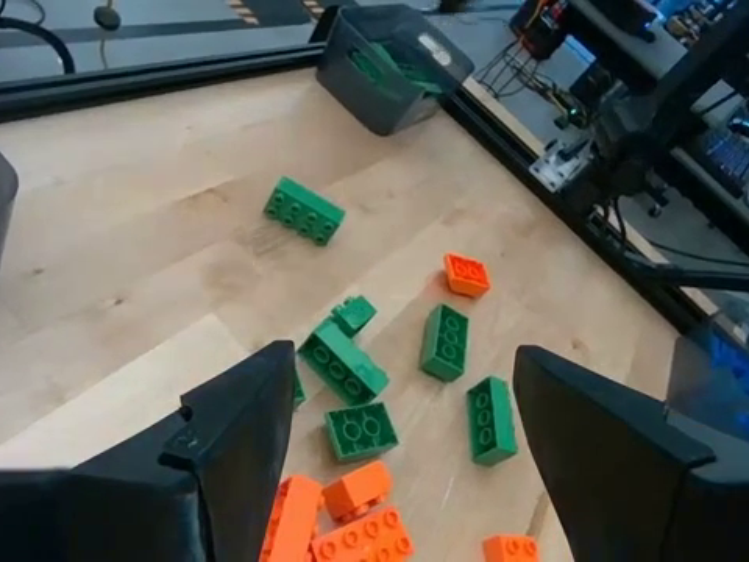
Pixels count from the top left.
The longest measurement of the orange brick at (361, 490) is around 4.4cm.
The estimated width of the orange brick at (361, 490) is 2.7cm.
